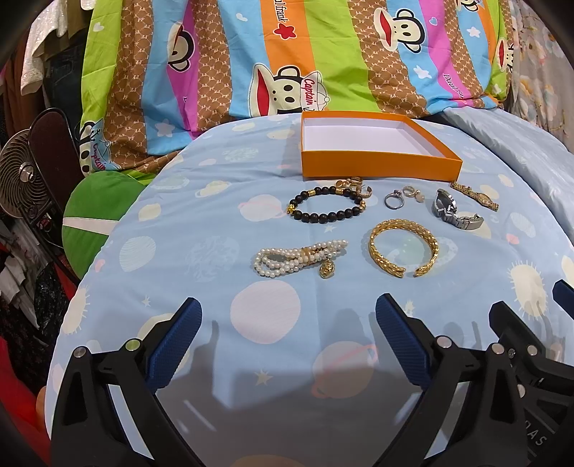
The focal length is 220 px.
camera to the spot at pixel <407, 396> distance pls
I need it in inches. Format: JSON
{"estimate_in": 3}
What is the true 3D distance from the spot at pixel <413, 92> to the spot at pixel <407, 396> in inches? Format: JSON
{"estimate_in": 26}
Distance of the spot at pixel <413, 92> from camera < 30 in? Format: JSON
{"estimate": true}
